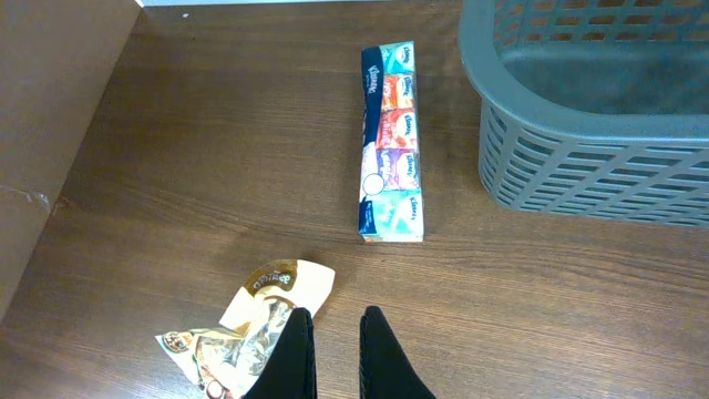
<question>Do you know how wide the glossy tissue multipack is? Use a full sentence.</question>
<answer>The physical width of the glossy tissue multipack comes out to 6.8 cm.</answer>
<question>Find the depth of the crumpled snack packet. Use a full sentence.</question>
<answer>Seen from the camera, the crumpled snack packet lies at a depth of 41.4 cm.</answer>
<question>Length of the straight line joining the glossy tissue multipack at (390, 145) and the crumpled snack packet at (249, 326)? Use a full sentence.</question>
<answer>Measured in 3D, the distance from the glossy tissue multipack to the crumpled snack packet is 27.0 cm.</answer>
